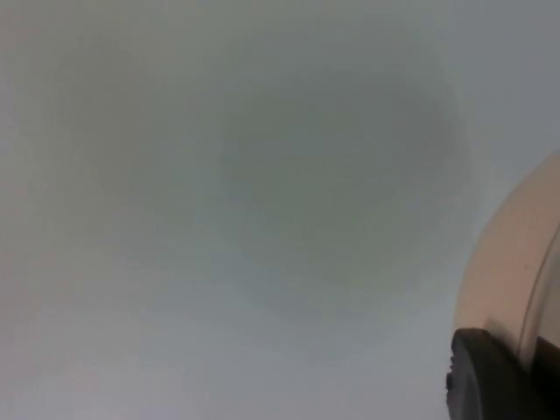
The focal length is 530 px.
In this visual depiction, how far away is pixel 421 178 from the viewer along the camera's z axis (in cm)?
31.8

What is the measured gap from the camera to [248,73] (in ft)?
1.038

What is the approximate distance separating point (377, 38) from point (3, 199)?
0.237 meters

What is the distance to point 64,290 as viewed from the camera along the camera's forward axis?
31.5 cm

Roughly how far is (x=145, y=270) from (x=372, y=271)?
0.440 feet

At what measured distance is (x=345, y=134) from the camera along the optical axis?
1.045ft

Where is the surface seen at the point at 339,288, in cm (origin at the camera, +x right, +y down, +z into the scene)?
(3.3, 4.1, 32.0)

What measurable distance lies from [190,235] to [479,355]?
0.234 metres

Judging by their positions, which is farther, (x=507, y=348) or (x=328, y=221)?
(x=328, y=221)

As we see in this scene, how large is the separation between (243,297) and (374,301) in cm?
7.8

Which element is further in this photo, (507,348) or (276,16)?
(276,16)

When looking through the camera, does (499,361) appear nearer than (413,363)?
Yes

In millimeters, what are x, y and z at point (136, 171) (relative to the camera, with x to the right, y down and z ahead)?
(-86, -28, 315)

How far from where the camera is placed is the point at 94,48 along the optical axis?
0.314 m

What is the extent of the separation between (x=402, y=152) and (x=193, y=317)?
15.7 cm

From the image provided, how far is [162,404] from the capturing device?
31.9cm

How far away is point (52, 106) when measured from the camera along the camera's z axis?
31.4cm

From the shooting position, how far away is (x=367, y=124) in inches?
12.55

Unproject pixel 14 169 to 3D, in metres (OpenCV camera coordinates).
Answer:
(-0.156, -0.029, 0.313)

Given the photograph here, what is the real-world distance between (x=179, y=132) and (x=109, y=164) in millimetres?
45

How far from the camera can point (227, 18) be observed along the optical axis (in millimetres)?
316
